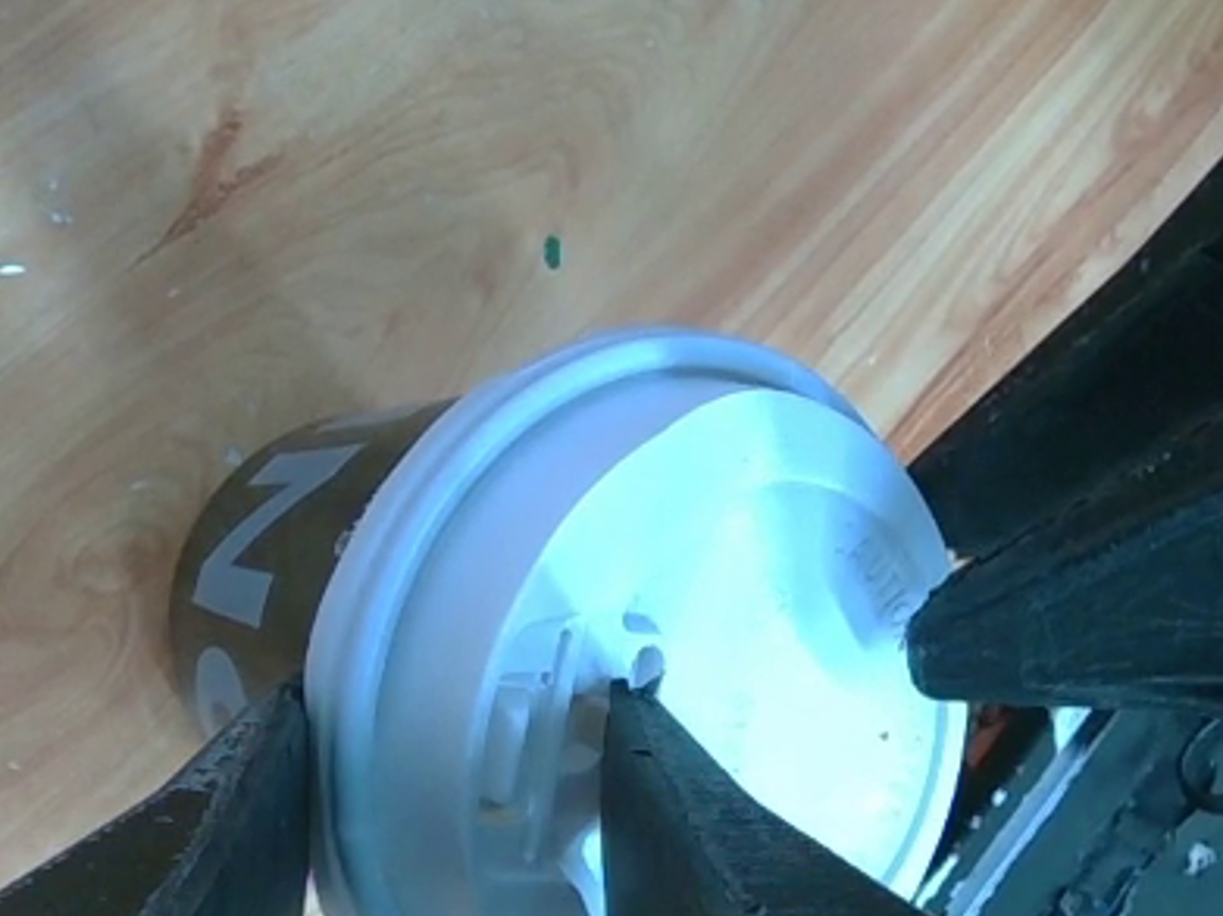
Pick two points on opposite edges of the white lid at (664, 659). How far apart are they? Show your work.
True span ≈ 8.2 cm
Edge pixels: (319, 891), (914, 493)
Apparent span = √((914 - 319)² + (891 - 493)²) = 716 px
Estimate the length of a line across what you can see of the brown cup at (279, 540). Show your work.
True span ≈ 5.2 cm
Edge pixels: (188, 704), (346, 420)
Apparent span = √((346 - 188)² + (704 - 420)²) = 325 px
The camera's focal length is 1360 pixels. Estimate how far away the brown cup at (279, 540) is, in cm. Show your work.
Distance from the camera = focal length · true span / apparent span = 1360 · 5.2 / 325 = 21.8 cm
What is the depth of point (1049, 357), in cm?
15.0
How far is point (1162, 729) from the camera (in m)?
0.383
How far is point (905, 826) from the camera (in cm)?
16.8
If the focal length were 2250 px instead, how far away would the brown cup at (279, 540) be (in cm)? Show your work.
Distance from the camera = focal length · true span / apparent span = 2250 · 5.2 / 325 = 36.0 cm
